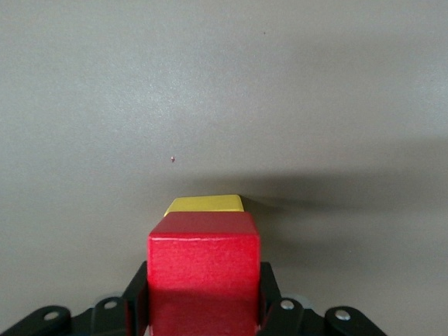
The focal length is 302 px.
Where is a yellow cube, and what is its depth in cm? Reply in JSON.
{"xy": [205, 205], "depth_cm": 19.8}
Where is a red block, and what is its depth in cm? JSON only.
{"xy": [205, 274], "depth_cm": 13.4}
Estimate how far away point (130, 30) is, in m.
0.213
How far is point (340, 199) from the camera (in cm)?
22.8
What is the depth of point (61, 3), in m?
0.210
